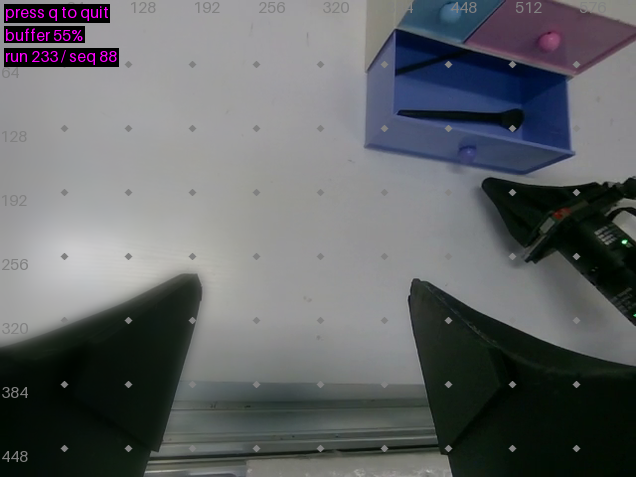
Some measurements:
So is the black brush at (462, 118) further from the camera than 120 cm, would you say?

No.

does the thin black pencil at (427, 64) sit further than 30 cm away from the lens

Yes.

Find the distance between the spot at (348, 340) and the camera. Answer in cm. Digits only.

40.4

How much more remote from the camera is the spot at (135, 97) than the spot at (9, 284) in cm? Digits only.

5.2

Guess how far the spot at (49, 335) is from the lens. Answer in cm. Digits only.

8.7

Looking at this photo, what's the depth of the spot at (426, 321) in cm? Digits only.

12.6

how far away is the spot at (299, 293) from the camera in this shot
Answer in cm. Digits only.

39.8

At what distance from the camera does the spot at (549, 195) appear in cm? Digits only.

42.0

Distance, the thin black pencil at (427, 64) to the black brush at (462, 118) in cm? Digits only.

8.0

